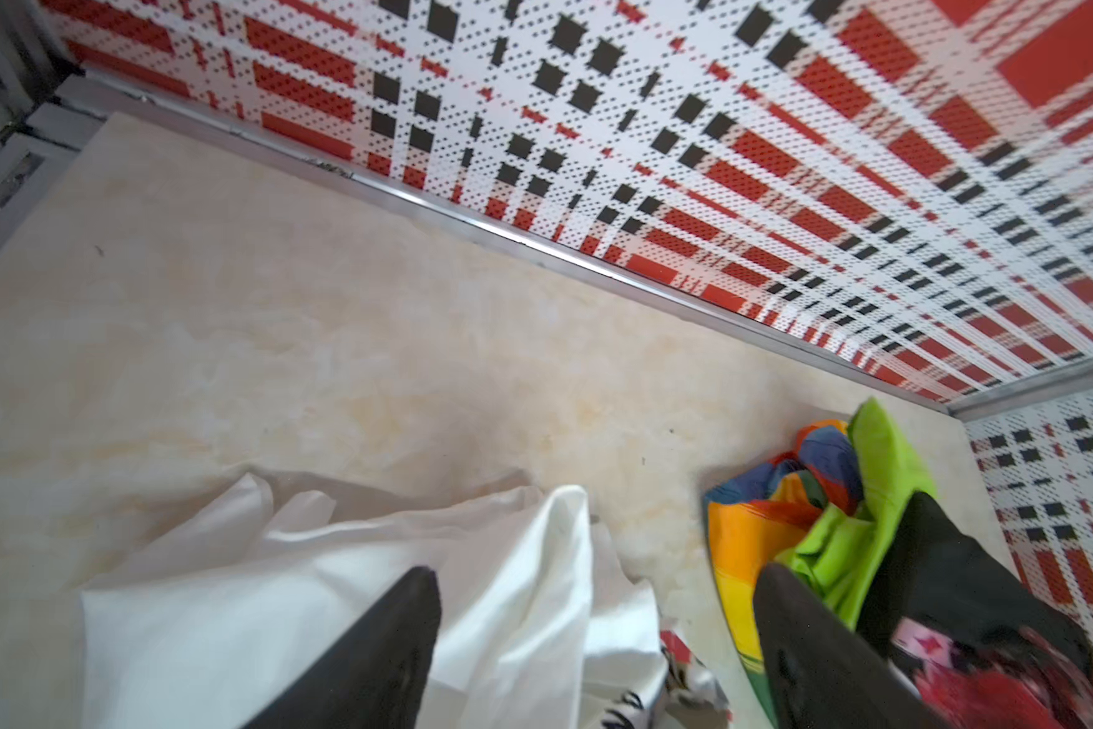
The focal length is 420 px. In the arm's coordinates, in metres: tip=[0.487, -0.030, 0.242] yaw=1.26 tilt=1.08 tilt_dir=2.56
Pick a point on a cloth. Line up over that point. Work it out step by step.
Cloth: pixel (220, 610)
Spot straight below the gripper: (460, 610)
Gap right in the image ≈ -0.104 m
Gap up in the image ≈ 0.000 m
Image right, in the arm's axes = (cos(yaw), sin(yaw)) = (cos(1.26), sin(1.26)) = (0.306, 0.952)
Image up, in the arm's axes = (-sin(yaw), cos(yaw)) = (-0.952, 0.306)
Move = gap right × image right + gap up × image up = -0.104 × (0.306, 0.952) + 0.000 × (-0.952, 0.306) = (-0.032, -0.099) m
New position = tip + move = (0.487, -0.030) + (-0.032, -0.099) = (0.455, -0.129) m
Length of the move = √((-0.032)² + (-0.099)²) = 0.104 m
Lined up already (within 0.02 m)? 0.104 ≥ 0.02, so no
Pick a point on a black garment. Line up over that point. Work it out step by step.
Black garment: pixel (940, 584)
Spot straight below the gripper: (460, 610)
Gap right in the image ≈ 0.331 m
Gap up in the image ≈ 0.013 m
Image right, in the arm's axes = (cos(yaw), sin(yaw)) = (cos(1.26), sin(1.26)) = (0.306, 0.952)
Image up, in the arm's axes = (-sin(yaw), cos(yaw)) = (-0.952, 0.306)
Move = gap right × image right + gap up × image up = 0.331 × (0.306, 0.952) + 0.013 × (-0.952, 0.306) = (0.089, 0.319) m
New position = tip + move = (0.487, -0.030) + (0.089, 0.319) = (0.576, 0.289) m
Length of the move = √(0.089² + 0.319²) = 0.331 m
Lined up already (within 0.02 m)? 0.331 ≥ 0.02, so no
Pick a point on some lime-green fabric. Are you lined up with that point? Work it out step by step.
Lime-green fabric: pixel (836, 558)
Spot straight below the gripper: (460, 610)
Gap right in the image ≈ 0.293 m
Gap up in the image ≈ 0.033 m
Image right, in the arm's axes = (cos(yaw), sin(yaw)) = (cos(1.26), sin(1.26)) = (0.306, 0.952)
Image up, in the arm's axes = (-sin(yaw), cos(yaw)) = (-0.952, 0.306)
Move = gap right × image right + gap up × image up = 0.293 × (0.306, 0.952) + 0.033 × (-0.952, 0.306) = (0.058, 0.289) m
New position = tip + move = (0.487, -0.030) + (0.058, 0.289) = (0.545, 0.259) m
Length of the move = √(0.058² + 0.289²) = 0.295 m
Lined up (within 0.02 m)? 0.295 ≥ 0.02, so no
